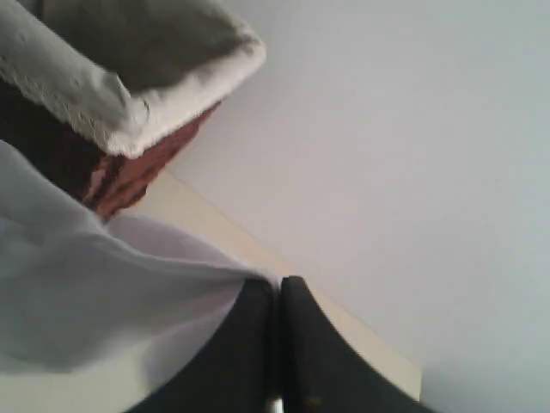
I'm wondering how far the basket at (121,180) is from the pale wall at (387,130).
34.6cm
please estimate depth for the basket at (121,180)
38.7cm
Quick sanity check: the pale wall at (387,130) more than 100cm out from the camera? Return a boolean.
false
